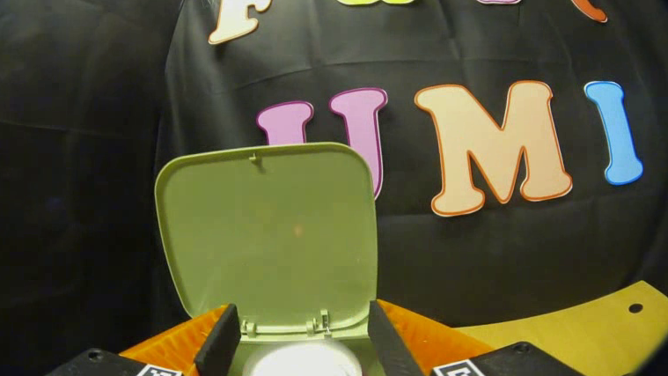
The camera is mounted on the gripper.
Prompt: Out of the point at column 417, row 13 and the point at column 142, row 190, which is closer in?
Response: The point at column 417, row 13.

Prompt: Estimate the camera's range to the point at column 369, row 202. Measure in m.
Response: 0.242m.

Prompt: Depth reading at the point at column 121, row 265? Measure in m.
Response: 0.558m.

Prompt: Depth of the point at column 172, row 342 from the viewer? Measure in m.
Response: 0.089m.

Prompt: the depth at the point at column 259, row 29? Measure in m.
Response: 0.659m.

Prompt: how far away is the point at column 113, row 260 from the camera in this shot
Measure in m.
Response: 0.534m.

